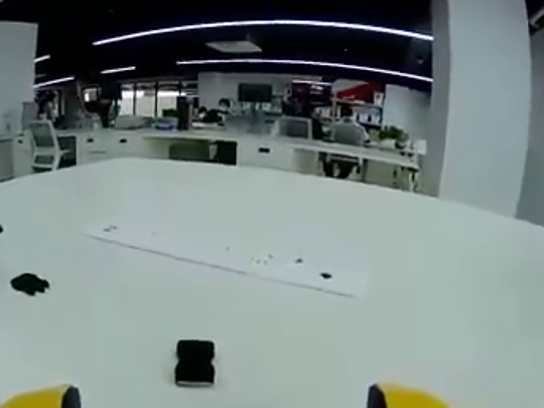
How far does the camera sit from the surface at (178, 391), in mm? 137
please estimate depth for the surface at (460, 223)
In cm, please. 54.3
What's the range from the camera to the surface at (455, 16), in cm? 199.6
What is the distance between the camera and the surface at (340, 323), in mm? 210
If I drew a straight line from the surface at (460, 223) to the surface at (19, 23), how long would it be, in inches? 201.3
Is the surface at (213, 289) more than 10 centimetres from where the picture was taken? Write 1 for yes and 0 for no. 1
